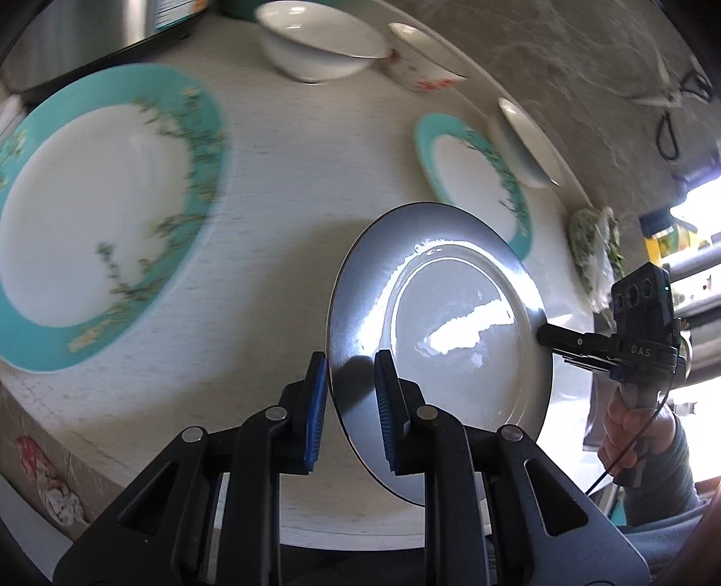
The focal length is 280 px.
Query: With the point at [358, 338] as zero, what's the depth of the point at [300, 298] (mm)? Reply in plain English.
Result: It's 63 millimetres deeper.
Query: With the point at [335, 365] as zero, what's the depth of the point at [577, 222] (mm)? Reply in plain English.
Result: It's 407 millimetres deeper.
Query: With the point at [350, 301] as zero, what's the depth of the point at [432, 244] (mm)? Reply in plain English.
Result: It's 42 millimetres deeper.
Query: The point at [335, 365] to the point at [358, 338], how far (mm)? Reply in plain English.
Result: About 17 millimetres.
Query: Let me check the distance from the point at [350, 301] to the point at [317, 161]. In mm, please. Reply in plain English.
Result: Roughly 163 millimetres.
